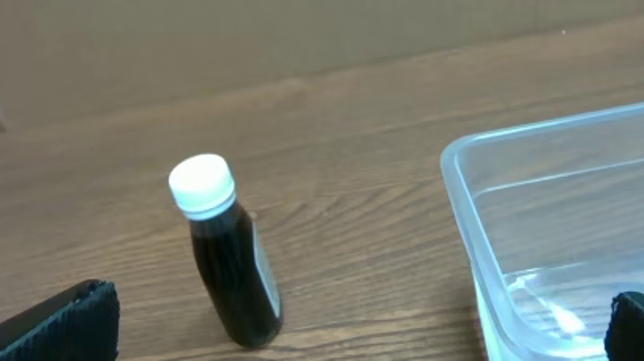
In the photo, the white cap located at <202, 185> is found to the left of the gripper.
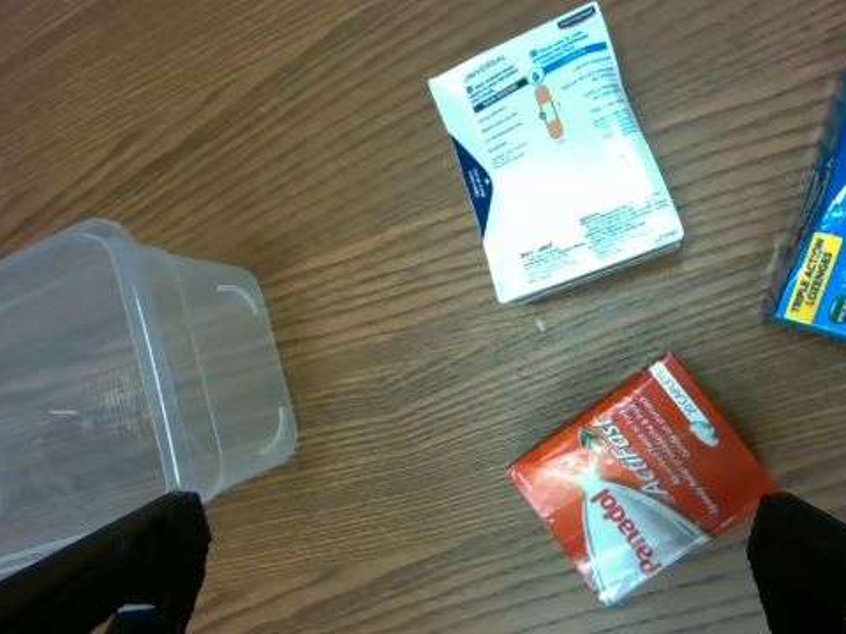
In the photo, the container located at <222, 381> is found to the left of the gripper.
